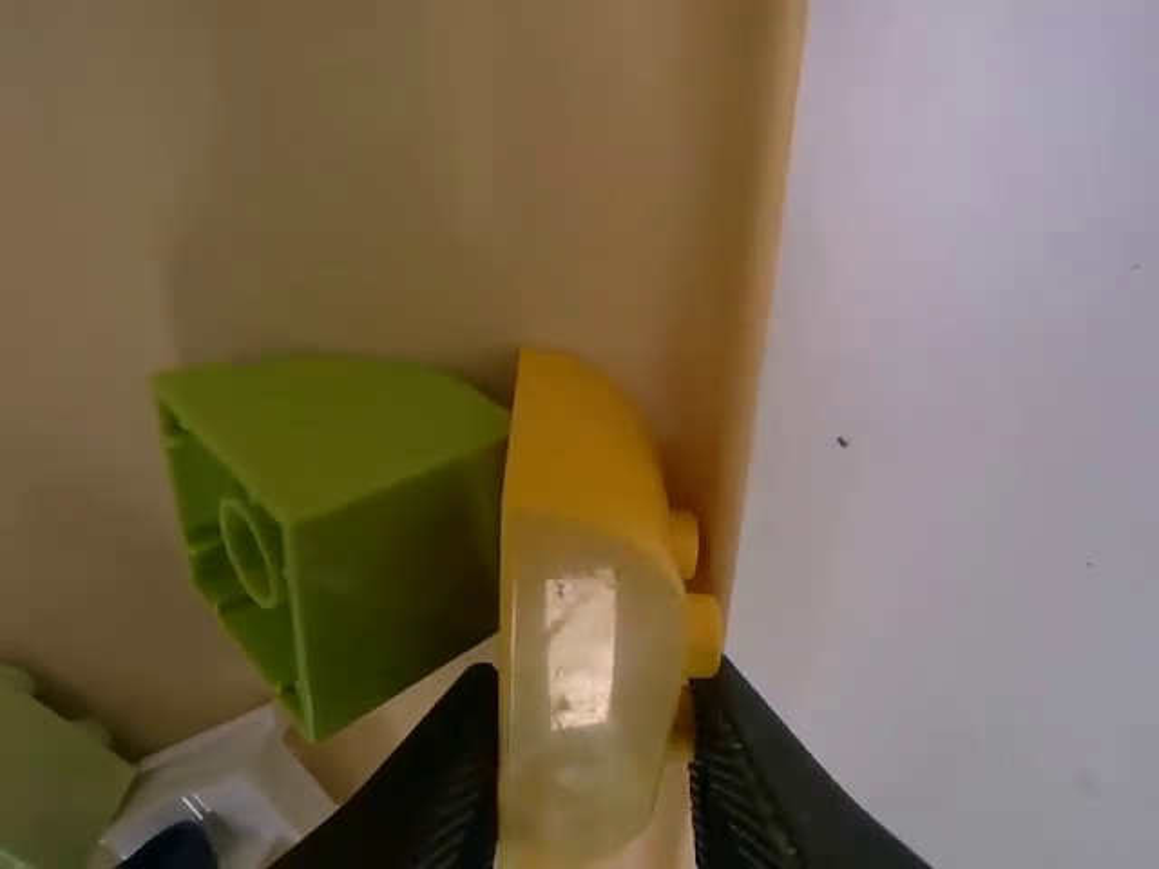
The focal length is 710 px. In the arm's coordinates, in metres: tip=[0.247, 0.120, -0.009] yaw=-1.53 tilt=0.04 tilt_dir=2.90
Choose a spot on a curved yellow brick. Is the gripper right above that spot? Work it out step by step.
Curved yellow brick: pixel (580, 636)
Spot straight below the gripper: (598, 697)
Offset right in the picture ≈ -0.002 m
Offset up in the picture ≈ 0.026 m
Picture right, in the arm's axes = (cos(yaw), sin(yaw)) = (cos(-1.53), sin(-1.53)) = (0.041, -0.999)
Picture up, in the arm's axes = (-sin(yaw), cos(yaw)) = (0.999, 0.041)
Move = offset right × picture right + offset up × picture up = -0.002 × (0.041, -0.999) + 0.026 × (0.999, 0.041) = (0.026, 0.003) m
Target = tip + move = (0.247, 0.120) + (0.026, 0.003) = (0.273, 0.123) m
Length of the move = √(0.026² + 0.003²) = 0.026 m
Lined up (within 0.02 m)? 0.026 ≥ 0.02, so no
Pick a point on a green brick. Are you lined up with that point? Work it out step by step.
Green brick: pixel (392, 525)
Spot straight below the gripper: (598, 697)
Offset right in the picture ≈ -0.021 m
Offset up in the picture ≈ 0.035 m
Picture right, in the arm's axes = (cos(yaw), sin(yaw)) = (cos(-1.53), sin(-1.53)) = (0.041, -0.999)
Picture up, in the arm's axes = (-sin(yaw), cos(yaw)) = (0.999, 0.041)
Move = offset right × picture right + offset up × picture up = -0.021 × (0.041, -0.999) + 0.035 × (0.999, 0.041) = (0.034, 0.022) m
Target = tip + move = (0.247, 0.120) + (0.034, 0.022) = (0.281, 0.142) m
Length of the move = √(0.034² + 0.022²) = 0.040 m
Lined up (within 0.02 m)? 0.040 ≥ 0.02, so no
